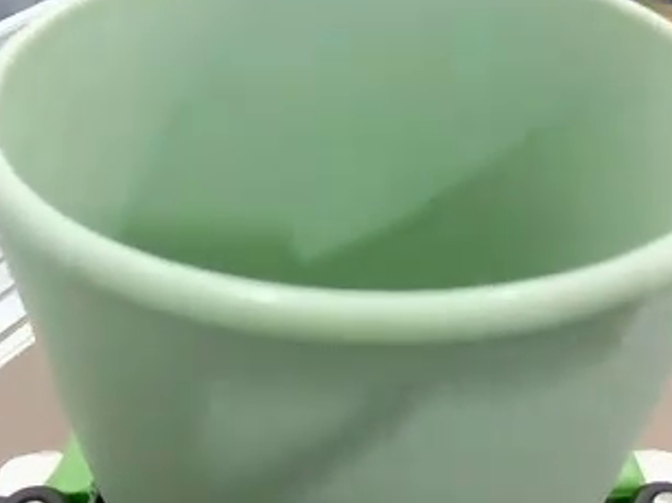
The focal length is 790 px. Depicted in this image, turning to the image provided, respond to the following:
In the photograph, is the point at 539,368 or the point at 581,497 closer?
the point at 539,368

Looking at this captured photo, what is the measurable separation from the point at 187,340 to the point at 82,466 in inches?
2.43

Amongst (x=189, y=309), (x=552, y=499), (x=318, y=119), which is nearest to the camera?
(x=189, y=309)

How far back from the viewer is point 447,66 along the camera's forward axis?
0.116 meters

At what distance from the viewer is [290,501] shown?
68 millimetres

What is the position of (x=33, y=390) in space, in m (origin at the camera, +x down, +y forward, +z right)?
(0.058, 0.305, -0.123)

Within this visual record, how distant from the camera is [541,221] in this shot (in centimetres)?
11.7

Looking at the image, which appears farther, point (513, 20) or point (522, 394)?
point (513, 20)

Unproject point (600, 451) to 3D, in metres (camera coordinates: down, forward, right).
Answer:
(0.020, 0.074, 0.026)

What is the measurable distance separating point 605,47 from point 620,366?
0.053 meters

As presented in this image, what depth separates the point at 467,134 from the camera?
0.394 ft

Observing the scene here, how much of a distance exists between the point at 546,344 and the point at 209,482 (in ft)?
0.109

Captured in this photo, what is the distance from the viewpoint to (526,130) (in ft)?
0.374

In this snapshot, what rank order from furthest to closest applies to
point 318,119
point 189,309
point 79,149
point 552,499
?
point 318,119 > point 79,149 > point 552,499 > point 189,309

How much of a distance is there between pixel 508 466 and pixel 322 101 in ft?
0.234

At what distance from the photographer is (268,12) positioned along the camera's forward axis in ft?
0.369

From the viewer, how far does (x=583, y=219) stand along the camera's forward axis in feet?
0.362

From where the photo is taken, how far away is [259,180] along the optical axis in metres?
0.127

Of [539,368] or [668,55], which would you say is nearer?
[539,368]

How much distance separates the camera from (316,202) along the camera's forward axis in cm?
13.1

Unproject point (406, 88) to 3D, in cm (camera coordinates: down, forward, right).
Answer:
(-2.5, 12.0, 1.1)
